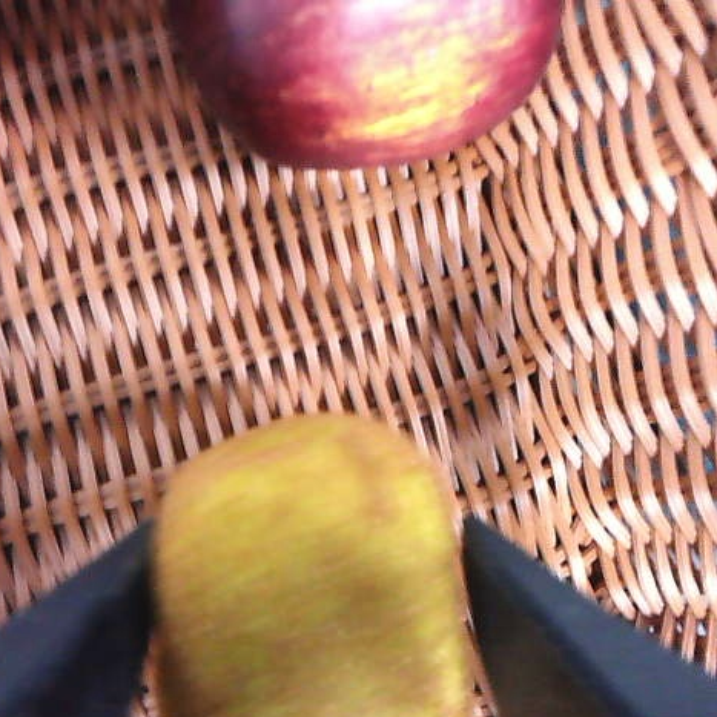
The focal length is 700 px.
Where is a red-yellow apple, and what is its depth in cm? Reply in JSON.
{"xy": [369, 69], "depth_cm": 10.6}
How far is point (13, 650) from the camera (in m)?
0.081
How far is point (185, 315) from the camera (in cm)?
14.9
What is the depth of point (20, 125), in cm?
14.6
